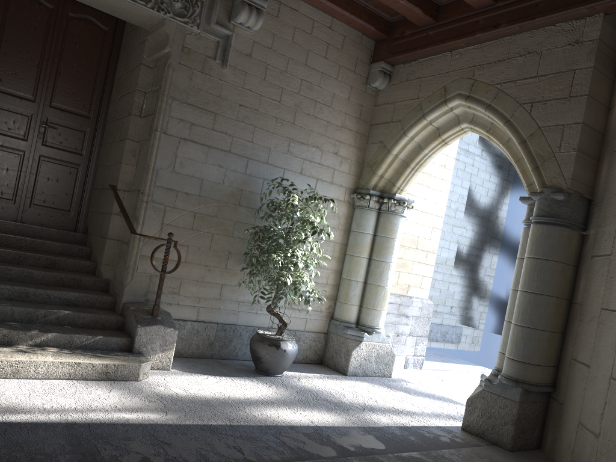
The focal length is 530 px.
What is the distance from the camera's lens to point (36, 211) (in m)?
4.68

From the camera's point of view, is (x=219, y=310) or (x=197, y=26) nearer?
(x=197, y=26)

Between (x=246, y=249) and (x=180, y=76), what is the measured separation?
4.85 feet

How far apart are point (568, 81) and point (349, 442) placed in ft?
9.10

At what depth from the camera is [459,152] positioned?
8885 mm

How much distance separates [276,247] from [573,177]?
2.14 metres

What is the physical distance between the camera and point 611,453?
2.66 metres

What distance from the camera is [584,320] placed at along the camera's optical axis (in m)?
3.35

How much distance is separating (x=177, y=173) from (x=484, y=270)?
12.1 feet

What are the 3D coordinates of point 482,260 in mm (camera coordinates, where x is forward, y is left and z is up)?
(6141, -2007, -50)

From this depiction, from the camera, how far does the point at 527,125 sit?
3.80 meters

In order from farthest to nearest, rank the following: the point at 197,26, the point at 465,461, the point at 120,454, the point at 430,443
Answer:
1. the point at 197,26
2. the point at 430,443
3. the point at 465,461
4. the point at 120,454

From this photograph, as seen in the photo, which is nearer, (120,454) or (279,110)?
(120,454)

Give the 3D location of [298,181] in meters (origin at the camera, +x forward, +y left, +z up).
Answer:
(4.80, 0.09, 0.67)

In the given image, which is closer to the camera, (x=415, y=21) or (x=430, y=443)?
(x=430, y=443)

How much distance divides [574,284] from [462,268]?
8.84ft

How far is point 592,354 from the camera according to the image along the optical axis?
3.12 meters

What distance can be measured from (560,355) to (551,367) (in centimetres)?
12

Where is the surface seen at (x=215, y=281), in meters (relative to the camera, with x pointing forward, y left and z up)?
(4.44, 0.77, -0.21)

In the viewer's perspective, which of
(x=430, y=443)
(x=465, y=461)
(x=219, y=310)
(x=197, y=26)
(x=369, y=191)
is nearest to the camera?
(x=465, y=461)

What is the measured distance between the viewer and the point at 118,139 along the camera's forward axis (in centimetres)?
448

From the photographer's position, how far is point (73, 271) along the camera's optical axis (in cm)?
438

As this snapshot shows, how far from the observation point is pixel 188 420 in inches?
114
